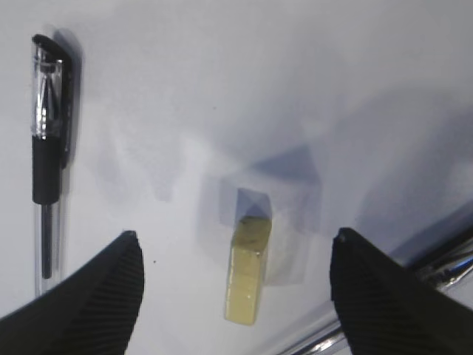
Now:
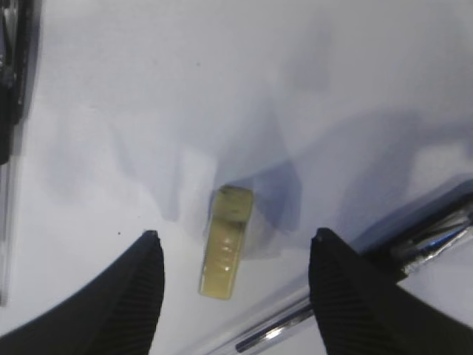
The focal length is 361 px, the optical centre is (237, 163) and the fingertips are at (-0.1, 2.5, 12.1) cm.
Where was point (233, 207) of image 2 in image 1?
[252, 237]
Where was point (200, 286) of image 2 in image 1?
[225, 313]
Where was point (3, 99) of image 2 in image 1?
[53, 148]
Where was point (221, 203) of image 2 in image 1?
[241, 234]
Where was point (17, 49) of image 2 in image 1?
[62, 106]
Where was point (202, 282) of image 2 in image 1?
[226, 309]
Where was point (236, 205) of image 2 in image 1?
[254, 234]
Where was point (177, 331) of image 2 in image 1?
out of view
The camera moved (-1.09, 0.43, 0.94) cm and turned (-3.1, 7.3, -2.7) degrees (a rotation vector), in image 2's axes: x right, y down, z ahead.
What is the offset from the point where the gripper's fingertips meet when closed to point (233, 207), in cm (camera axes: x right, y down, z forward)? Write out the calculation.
In image 1: (252, 237)
Lens distortion: small
With the camera's turn undone = (252, 237) rotated by (3.1, -7.3, 2.7) degrees = (203, 217)
Disparity in x = 203 - 233 = -30 px
Pixels from centre = 203 - 237 = -34 px
Depth = (focal length * move right - pixels from centre * move ahead) / disparity = (361 * (-1.09) - (-34) * 0.94) / (-30) = (-393.49 - (-31.96)) / (-30) = -361.53 / (-30) = 12.1 cm
Right of the camera = (x - centre x) * depth / focal length = (233 - 237) * 12.1 / 361 = -0.1 cm
Down from the camera = (y - centre y) * depth / focal length = (207 - 163) * 12.1 / 361 = 1.5 cm
From the fingertips = (right, down, depth) - fingertips = (-0.1, 1.5, 12.1) - (-0.1, 2.5, 12.1) = (0.0, -1.0, 0.0) cm
Between the fingers? maybe
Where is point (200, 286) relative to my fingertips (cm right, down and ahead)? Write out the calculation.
In image 1: (225, 313)
Lens distortion: small
With the camera's turn undone = (225, 313) rotated by (3.1, -7.3, 2.7) degrees = (173, 291)
Disparity in x = 173 - 200 = -27 px
Pixels from centre = 173 - 237 = -64 px
Depth = (focal length * move right - pixels from centre * move ahead) / disparity = (361 * (-1.09) - (-64) * 0.94) / (-27) = (-393.49 - (-60.16)) / (-27) = -333.33 / (-27) = 12.3 cm
Right of the camera = (x - centre x) * depth / focal length = (200 - 237) * 12.3 / 361 = -1.3 cm
Down from the camera = (y - centre y) * depth / focal length = (286 - 163) * 12.3 / 361 = 4.2 cm
From the fingertips = (right, down, depth) - fingertips = (-1.3, 4.2, 12.3) - (-0.1, 2.5, 12.1) = (-1.2, 1.7, 0.2) cm
Between the fingers? maybe
